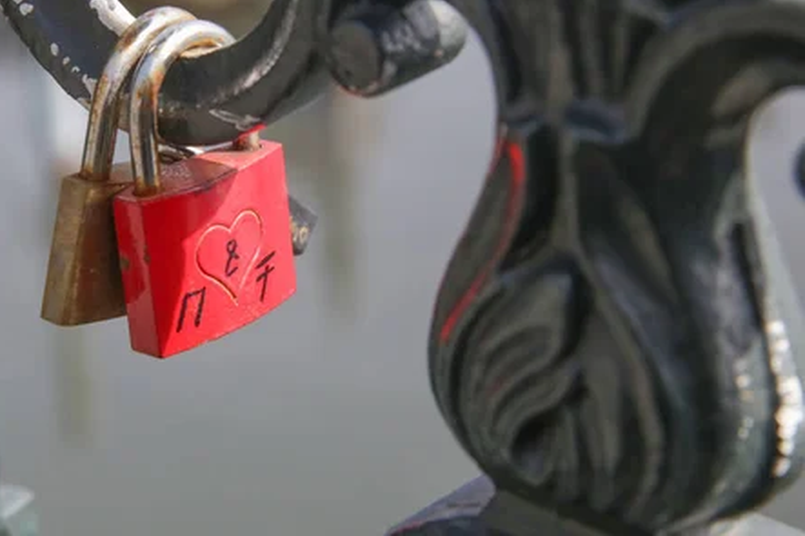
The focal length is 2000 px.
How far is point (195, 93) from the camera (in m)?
0.393
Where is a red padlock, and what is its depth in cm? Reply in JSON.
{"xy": [197, 222], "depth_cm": 42.7}
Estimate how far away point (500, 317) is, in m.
0.330
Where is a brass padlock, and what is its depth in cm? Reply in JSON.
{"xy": [95, 193], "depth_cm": 43.0}
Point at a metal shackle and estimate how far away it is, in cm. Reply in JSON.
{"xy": [153, 86], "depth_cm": 40.0}
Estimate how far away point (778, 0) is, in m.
0.299
